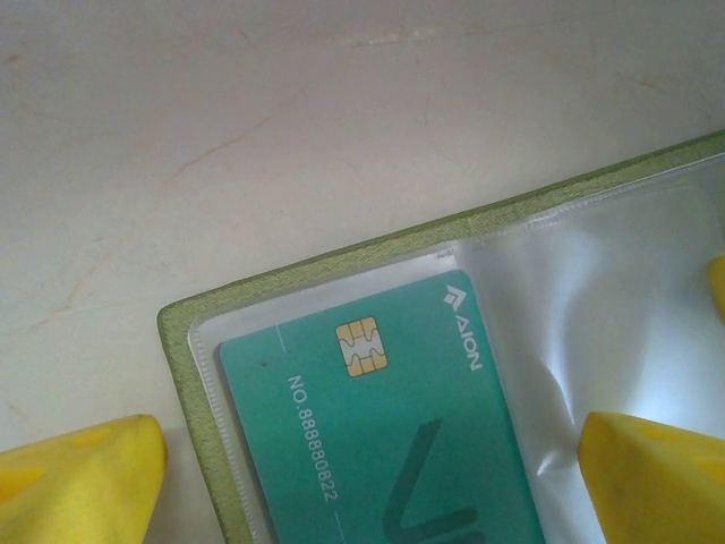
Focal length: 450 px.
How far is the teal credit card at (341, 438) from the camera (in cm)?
9.3
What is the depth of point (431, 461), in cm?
9.3
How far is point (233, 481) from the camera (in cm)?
9.8
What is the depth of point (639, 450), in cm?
7.3
